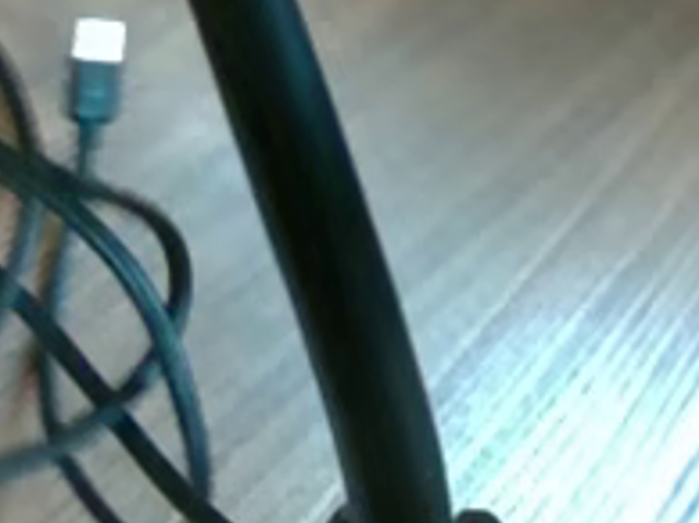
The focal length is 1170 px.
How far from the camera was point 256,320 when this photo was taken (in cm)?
40.5

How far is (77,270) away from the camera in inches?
14.61

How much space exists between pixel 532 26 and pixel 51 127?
227mm

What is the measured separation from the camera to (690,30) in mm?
569

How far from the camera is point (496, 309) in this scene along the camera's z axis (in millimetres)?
466

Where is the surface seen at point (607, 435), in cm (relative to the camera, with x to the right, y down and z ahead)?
(10.8, 7.2, 48.9)

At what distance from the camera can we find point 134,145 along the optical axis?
1.275 feet

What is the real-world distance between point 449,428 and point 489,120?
12.9 centimetres

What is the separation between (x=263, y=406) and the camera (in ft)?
1.314

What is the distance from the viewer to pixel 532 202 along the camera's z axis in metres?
0.487

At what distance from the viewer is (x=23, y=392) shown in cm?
35.6

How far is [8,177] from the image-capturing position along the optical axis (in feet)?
1.191

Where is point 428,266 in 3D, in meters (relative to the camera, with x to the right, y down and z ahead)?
(0.031, 0.002, 0.450)

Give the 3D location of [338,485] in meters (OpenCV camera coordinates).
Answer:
(-0.003, 0.077, 0.412)

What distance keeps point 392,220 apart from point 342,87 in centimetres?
5.4

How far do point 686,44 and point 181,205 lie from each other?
29.5 centimetres
